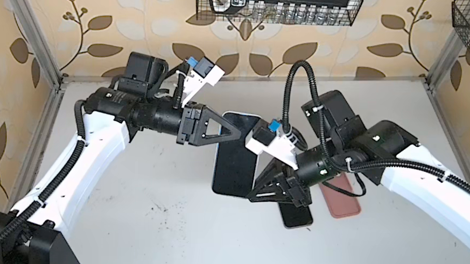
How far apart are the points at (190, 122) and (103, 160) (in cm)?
15.4
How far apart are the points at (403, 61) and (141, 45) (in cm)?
79.2
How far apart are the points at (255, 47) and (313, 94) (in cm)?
61.4
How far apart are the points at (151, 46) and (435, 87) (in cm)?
89.5
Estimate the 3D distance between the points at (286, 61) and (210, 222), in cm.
56.4
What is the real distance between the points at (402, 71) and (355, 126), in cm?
75.0
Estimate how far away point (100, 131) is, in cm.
54.4
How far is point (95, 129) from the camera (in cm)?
54.4
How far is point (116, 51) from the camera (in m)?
1.183
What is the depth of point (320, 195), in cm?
97.8
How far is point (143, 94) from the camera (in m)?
0.630
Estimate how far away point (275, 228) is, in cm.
92.3
